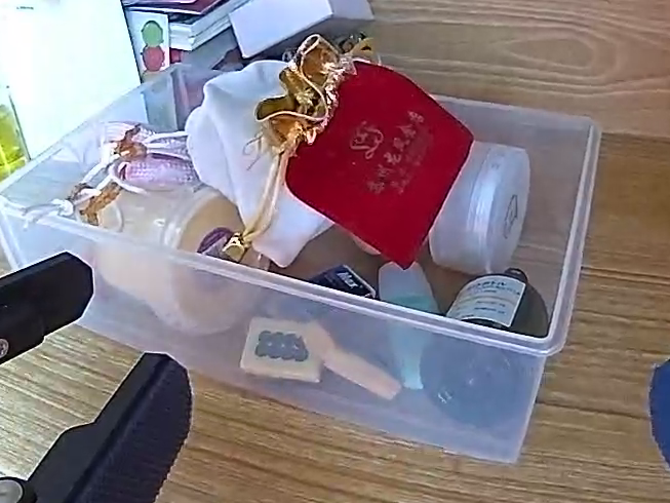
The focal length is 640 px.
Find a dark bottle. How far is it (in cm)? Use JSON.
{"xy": [495, 302], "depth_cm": 23.8}
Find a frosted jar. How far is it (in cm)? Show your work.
Position in the image: (483, 208)
Opposite edges: (460, 271), (512, 147)
Size in pixels = sqrt((512 - 460)^2 + (271 - 147)^2) = 134 px
Real size ≈ 6.1 cm
Distance = focal length * real size / size in pixels = 640 * 6.1 / 134 = 29.1 cm
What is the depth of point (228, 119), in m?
0.243
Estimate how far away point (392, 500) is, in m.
0.213
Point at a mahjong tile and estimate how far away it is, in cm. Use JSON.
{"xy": [280, 349], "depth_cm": 22.6}
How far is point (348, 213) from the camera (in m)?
0.247
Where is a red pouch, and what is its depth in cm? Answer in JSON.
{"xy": [380, 156], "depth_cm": 25.9}
